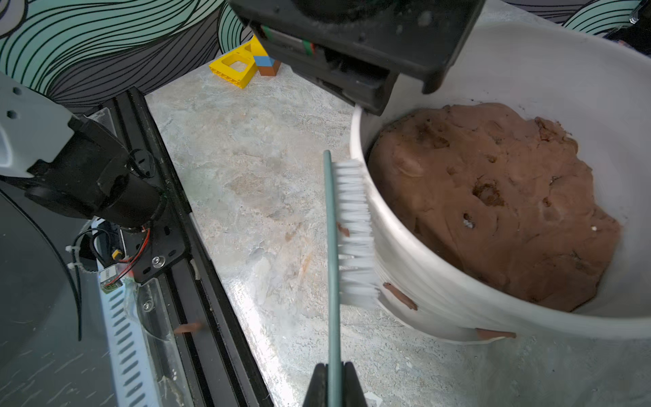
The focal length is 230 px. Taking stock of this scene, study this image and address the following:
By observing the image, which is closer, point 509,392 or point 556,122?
point 556,122

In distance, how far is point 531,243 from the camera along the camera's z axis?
147 millimetres

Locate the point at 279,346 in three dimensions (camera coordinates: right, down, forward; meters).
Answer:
(-0.054, 0.150, 0.253)

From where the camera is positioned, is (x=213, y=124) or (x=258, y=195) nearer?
(x=258, y=195)

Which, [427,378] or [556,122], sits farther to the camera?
[427,378]

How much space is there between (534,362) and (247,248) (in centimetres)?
32.5

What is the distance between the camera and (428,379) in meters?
0.227

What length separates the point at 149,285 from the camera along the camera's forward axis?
28.4cm

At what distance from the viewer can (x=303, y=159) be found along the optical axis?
32.9 centimetres

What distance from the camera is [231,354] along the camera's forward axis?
0.844 ft

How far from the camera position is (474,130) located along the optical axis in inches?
7.03

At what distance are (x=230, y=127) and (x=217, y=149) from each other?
0.136ft

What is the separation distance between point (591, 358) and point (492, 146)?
0.740 feet

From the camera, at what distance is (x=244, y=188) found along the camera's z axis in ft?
1.060

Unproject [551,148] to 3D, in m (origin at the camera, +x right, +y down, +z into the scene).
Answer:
(0.165, -0.037, 0.168)

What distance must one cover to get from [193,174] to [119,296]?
0.171 m

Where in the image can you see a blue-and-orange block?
(267, 62)

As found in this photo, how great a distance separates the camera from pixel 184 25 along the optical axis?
1.486 ft
